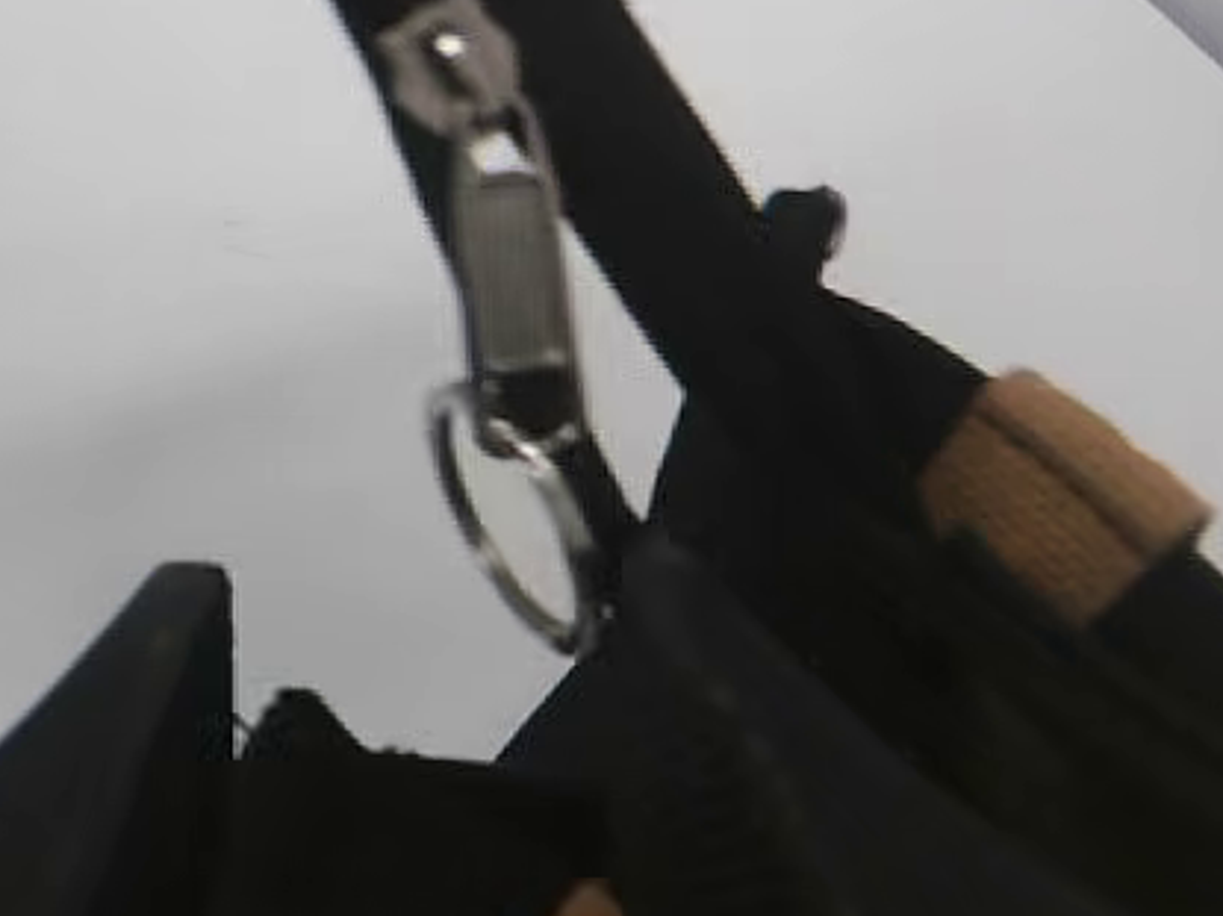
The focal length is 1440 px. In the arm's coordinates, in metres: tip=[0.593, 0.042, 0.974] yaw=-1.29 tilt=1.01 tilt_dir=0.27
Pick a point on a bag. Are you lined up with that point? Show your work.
Bag: at (920, 811)
Spot straight below the gripper: (418, 765)
Error right in the image ≈ 0.026 m
Error up in the image ≈ -0.021 m
Image right, in the arm's axes = (cos(yaw), sin(yaw)) = (cos(-1.29), sin(-1.29)) = (0.277, -0.961)
Image up, in the arm's axes = (-sin(yaw), cos(yaw)) = (0.961, 0.277)
Move = error right × image right + error up × image up = 0.026 × (0.277, -0.961) + (-0.021) × (0.961, 0.277) = (-0.013, -0.031) m
Goal = tip + move = (0.593, 0.042) + (-0.013, -0.031) = (0.580, 0.011) m
Distance to move = √((-0.013)² + (-0.031)²) = 0.034 m
Lined up (within 0.02 m)? 0.034 ≥ 0.02, so no
